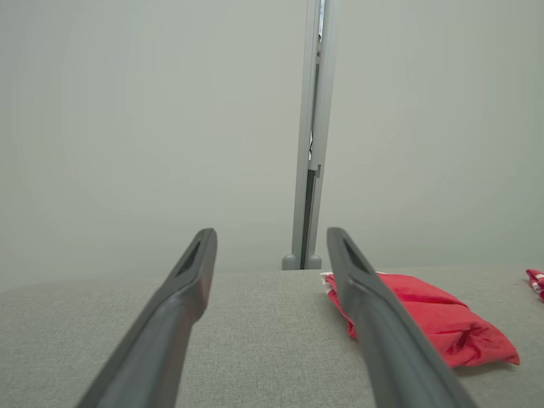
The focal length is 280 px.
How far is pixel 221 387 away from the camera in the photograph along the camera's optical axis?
0.247m

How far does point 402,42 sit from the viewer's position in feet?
2.212

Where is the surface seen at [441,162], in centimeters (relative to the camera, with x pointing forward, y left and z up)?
(76.7, -47.9, 11.6)

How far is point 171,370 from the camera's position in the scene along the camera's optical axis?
63 mm

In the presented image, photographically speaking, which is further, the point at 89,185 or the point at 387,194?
the point at 387,194

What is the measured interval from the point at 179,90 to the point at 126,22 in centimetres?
16.9

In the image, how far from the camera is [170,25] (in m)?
0.617

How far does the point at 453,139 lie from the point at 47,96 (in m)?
1.012

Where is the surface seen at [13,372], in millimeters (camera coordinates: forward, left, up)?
(259, 256, -166)

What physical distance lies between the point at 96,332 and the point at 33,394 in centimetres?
8.3

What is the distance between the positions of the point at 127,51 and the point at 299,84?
394 mm

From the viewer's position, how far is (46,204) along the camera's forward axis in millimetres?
691

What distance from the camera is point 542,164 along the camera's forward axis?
2.611ft

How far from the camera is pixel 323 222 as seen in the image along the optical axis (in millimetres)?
787

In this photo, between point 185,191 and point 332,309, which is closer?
point 332,309

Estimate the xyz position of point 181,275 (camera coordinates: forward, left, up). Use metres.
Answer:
(0.081, 0.026, -0.021)

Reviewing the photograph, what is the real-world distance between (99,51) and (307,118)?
19.31 inches

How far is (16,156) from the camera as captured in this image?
650mm

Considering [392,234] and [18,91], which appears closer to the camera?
[18,91]

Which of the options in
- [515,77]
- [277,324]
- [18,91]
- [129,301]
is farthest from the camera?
[515,77]

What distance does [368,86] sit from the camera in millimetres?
696

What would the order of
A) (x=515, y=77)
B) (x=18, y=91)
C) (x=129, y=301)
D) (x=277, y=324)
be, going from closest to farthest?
(x=277, y=324)
(x=129, y=301)
(x=18, y=91)
(x=515, y=77)

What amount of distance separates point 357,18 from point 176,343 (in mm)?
783
